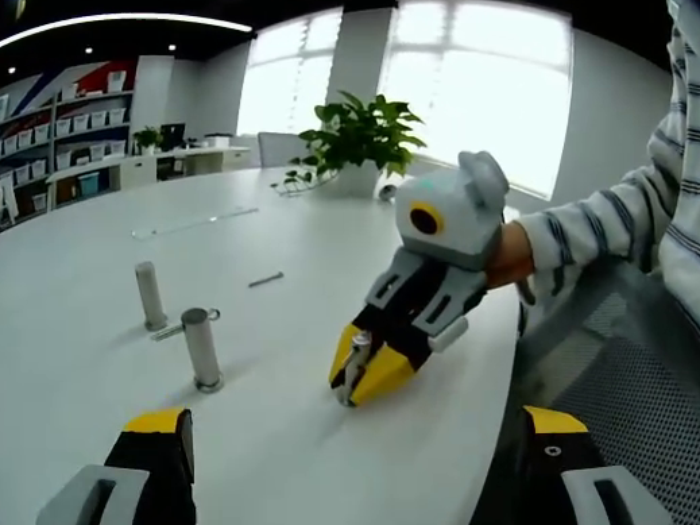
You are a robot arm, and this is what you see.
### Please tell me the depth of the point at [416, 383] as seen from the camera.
about 22.8 cm

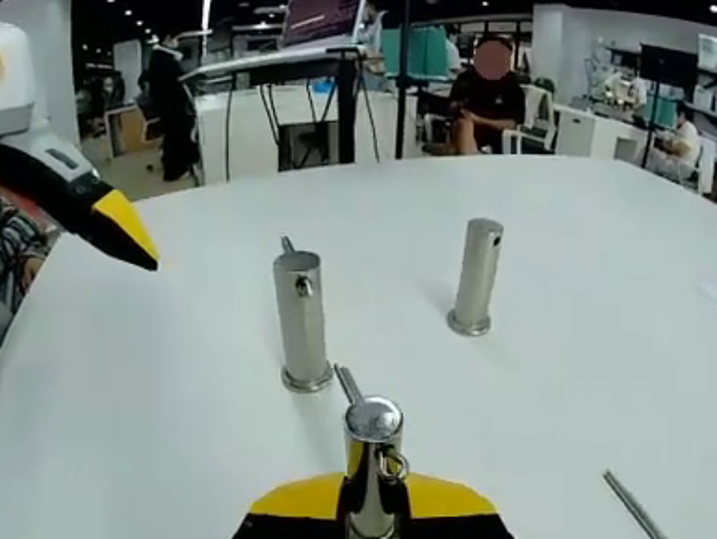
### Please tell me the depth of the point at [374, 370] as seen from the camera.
about 19.3 cm

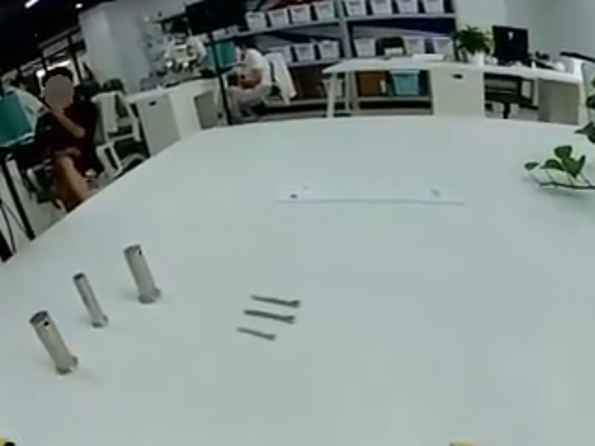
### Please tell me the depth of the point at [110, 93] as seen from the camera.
about 331.7 cm

